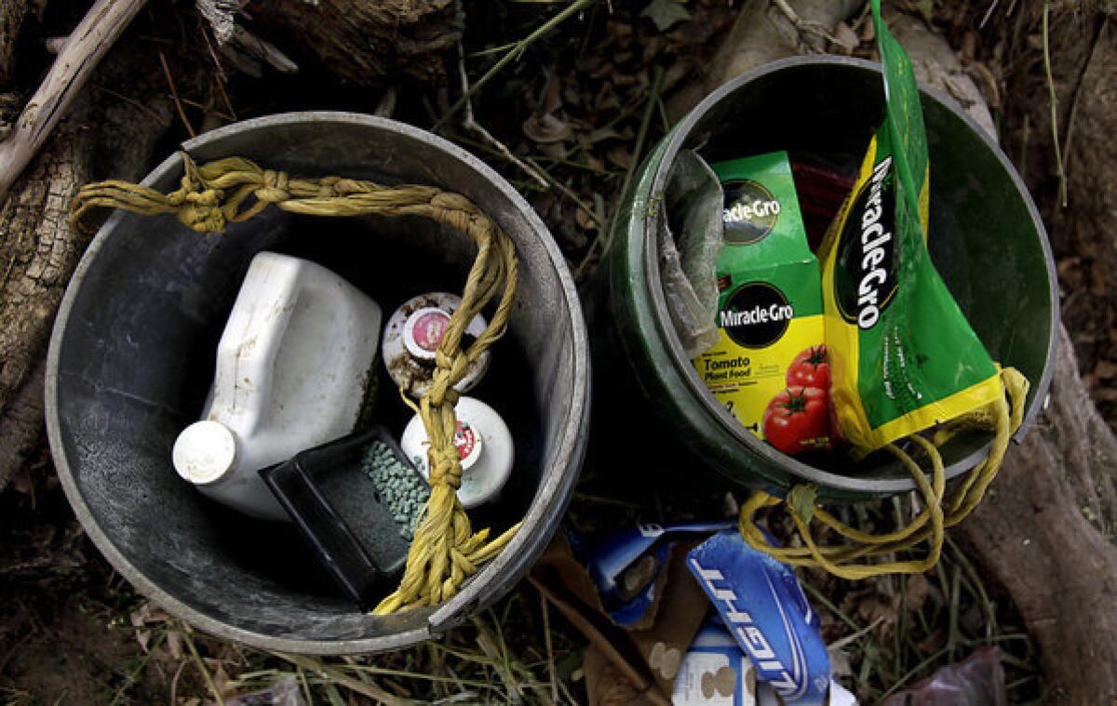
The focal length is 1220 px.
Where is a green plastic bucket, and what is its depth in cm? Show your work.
Position in the image: (961, 251)
Edges: (609, 305), (1038, 218)
Apparent span = √((1038 - 609)² + (305 - 218)²) = 438 px
Actual span ≈ 29.1 cm
Depth = focal length × actual span / apparent span = 1220 × 29.1 / 438 = 81.1 cm
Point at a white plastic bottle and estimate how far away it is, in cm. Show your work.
Position in the image: (279, 379)
Edges: (219, 500), (333, 273)
Apparent span = √((333 - 219)² + (500 - 273)²) = 254 px
Actual span ≈ 16.6 cm
Depth = focal length × actual span / apparent span = 1220 × 16.6 / 254 = 79.7 cm
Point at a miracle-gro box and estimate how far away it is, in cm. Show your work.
Position in the image: (760, 288)
Edges: (754, 432), (767, 154)
Apparent span = √((767 - 754)² + (432 - 154)²) = 278 px
Actual span ≈ 18.5 cm
Depth = focal length × actual span / apparent span = 1220 × 18.5 / 278 = 81.2 cm
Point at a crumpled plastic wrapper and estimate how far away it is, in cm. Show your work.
Position in the image: (691, 250)
Edges: (688, 150), (693, 355)
Apparent span = √((693 - 688)² + (355 - 150)²) = 205 px
Actual span ≈ 13.4 cm
Depth = focal length × actual span / apparent span = 1220 × 13.4 / 205 = 79.7 cm
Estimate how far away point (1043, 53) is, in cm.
107.8
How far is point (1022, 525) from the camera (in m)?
1.021
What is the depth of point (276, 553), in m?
0.849
